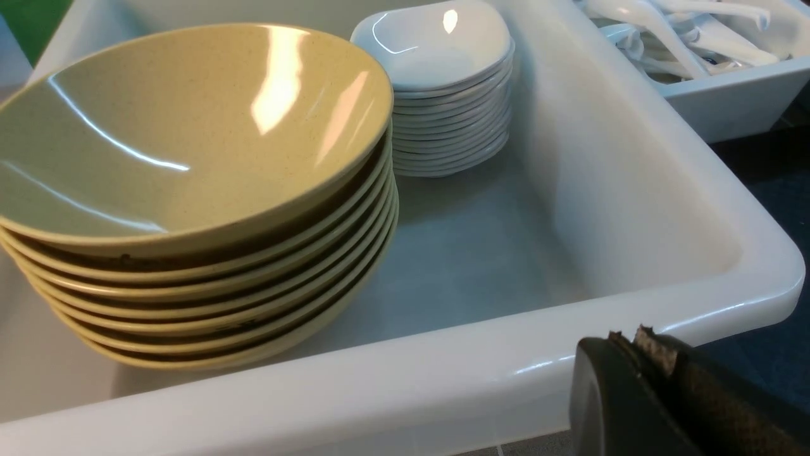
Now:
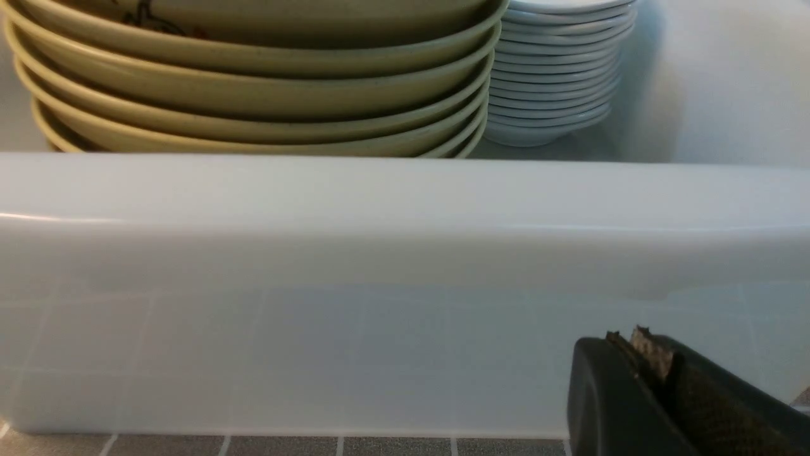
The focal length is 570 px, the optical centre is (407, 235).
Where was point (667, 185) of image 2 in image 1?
[489, 344]
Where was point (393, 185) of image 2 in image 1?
[322, 384]
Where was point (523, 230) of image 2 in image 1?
[402, 405]
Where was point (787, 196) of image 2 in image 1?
[561, 337]
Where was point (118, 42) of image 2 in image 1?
[112, 279]
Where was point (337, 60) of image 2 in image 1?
[270, 253]
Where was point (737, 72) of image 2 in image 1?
[587, 124]
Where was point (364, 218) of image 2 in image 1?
[307, 417]
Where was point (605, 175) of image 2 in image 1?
[451, 344]
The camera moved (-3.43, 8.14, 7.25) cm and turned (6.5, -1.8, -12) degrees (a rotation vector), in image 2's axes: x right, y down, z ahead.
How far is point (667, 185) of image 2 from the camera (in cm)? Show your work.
Same point in image 1: (489, 344)
Lens distortion: small
With the camera's turn undone = (489, 344) rotated by (-6.5, 1.8, 12) degrees = (478, 430)
Disparity in y = 430 − 185 = 245 px
Pixels from centre = 430 − 235 = 195 px
Depth = (focal length × move down − pixels from centre × move ahead) / disparity = (570 × 8.14 − 195 × 7.25) / 245 = (4639.8 − 1413.75) / 245 = 3226.05 / 245 = 13.2 cm
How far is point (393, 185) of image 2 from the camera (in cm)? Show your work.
Same point in image 1: (322, 384)
Lens distortion: small
With the camera's turn undone = (322, 384) rotated by (-6.5, 1.8, 12) degrees = (301, 434)
Disparity in y = 434 − 185 = 249 px
Pixels from centre = 434 − 235 = 199 px
Depth = (focal length × move down − pixels from centre × move ahead) / disparity = (570 × 8.14 − 199 × 7.25) / 249 = (4639.8 − 1442.75) / 249 = 3197.05 / 249 = 12.8 cm
